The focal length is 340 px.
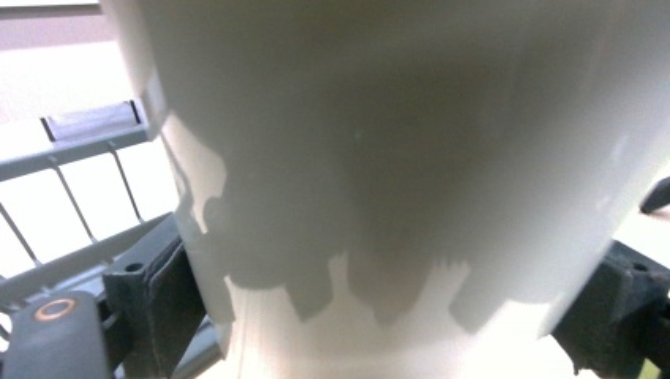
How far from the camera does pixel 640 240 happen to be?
0.951 feet

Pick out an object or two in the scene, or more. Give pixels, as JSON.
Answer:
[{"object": "tumbler", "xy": [395, 158]}]

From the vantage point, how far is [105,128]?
194.2 centimetres

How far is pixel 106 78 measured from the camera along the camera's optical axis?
1.343 m

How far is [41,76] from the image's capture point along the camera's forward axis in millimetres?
1212

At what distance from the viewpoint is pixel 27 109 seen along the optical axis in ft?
4.045

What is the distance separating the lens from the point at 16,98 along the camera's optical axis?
1196 mm

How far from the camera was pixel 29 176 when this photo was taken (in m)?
0.330

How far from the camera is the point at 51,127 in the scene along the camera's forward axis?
1881mm

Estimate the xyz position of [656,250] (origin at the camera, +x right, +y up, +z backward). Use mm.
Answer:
(266, -51, -280)
